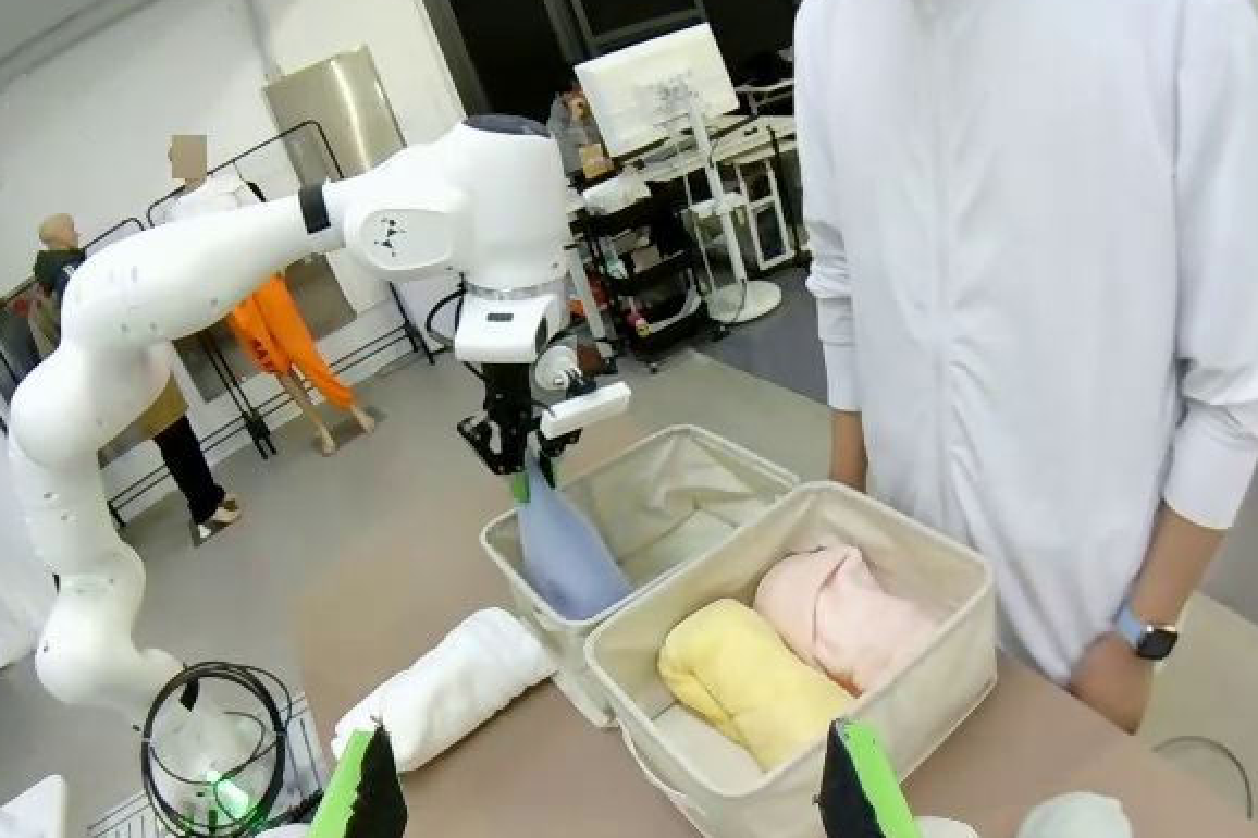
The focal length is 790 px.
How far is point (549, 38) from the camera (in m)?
4.060
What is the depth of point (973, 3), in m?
0.422
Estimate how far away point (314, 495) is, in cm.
341.7
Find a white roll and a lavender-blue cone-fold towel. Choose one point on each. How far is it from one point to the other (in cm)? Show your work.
White roll: at (447, 691), depth ~ 74.6 cm
Lavender-blue cone-fold towel: at (569, 553), depth ~ 77.7 cm
Gap in the image plane ~ 17.8 cm
Depth gap = 77.7 - 74.6 = 3.1 cm
Distance = sqrt(gap in the image plane**2 + depth gap**2) = sqrt(17.8**2 + 3.1**2) = 18.1 cm
